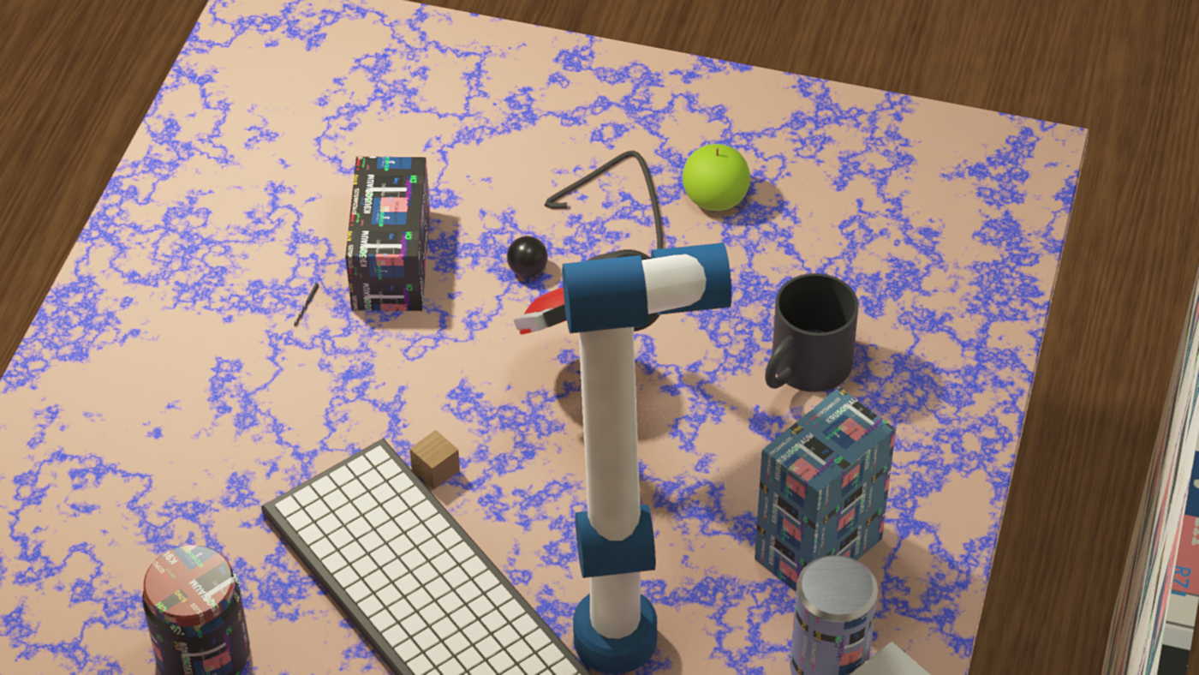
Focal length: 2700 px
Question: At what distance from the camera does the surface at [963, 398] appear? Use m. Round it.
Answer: 2.5 metres

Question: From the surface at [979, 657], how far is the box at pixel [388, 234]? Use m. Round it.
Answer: 1.1 metres

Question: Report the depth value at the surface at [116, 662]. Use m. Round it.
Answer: 2.3 metres

